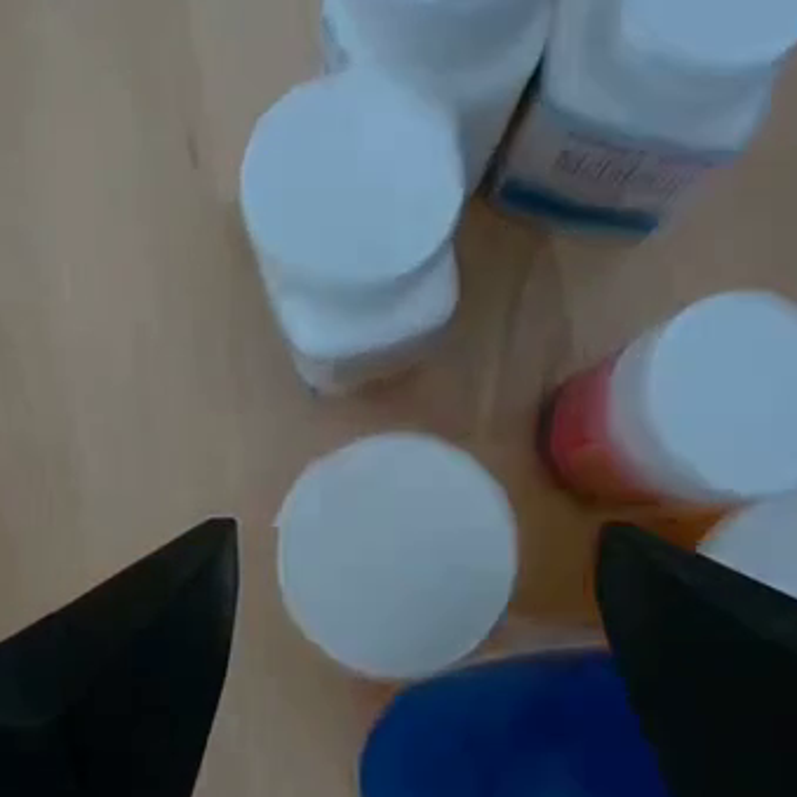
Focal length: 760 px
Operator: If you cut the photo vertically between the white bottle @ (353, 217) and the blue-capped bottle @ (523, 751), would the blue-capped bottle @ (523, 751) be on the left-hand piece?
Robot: No.
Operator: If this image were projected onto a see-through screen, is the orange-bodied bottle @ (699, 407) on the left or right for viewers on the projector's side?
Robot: Right.
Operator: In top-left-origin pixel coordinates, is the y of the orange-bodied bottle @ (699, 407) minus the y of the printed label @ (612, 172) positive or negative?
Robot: Positive.
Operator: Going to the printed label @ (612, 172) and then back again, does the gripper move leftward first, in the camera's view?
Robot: No.
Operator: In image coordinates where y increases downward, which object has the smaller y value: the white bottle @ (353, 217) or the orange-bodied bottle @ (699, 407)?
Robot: The white bottle.
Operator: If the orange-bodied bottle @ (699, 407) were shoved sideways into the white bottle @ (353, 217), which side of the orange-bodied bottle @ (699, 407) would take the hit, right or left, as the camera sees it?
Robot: Left.
